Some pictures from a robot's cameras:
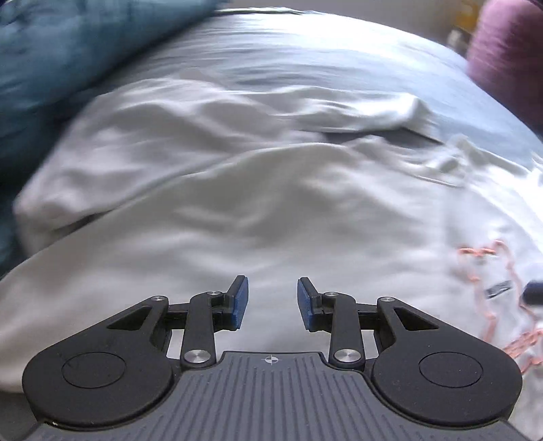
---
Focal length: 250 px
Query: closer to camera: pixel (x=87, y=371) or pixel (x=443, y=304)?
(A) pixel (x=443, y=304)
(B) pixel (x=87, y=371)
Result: (B) pixel (x=87, y=371)
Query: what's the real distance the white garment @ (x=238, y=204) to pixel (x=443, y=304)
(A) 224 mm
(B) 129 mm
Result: (A) 224 mm
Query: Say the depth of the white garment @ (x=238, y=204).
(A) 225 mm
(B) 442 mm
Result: (A) 225 mm
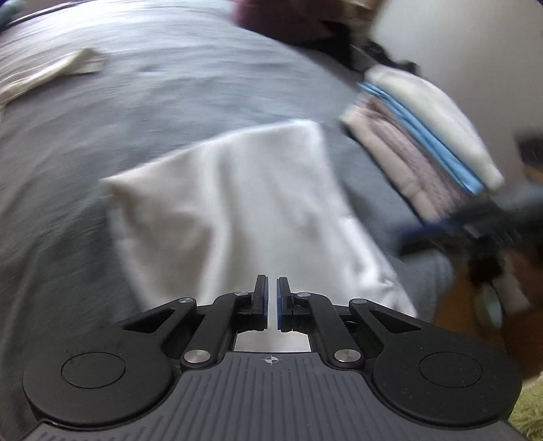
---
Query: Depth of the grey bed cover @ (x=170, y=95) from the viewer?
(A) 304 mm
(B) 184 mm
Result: (A) 304 mm
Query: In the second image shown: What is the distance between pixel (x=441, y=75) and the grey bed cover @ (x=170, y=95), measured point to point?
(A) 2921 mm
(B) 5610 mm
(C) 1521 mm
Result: (C) 1521 mm
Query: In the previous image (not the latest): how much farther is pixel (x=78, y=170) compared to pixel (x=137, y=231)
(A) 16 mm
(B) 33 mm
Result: (B) 33 mm
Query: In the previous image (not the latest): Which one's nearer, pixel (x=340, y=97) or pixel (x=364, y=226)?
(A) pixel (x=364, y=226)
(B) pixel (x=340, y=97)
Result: (A) pixel (x=364, y=226)
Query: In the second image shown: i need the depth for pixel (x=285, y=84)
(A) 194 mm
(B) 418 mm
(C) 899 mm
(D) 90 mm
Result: (B) 418 mm
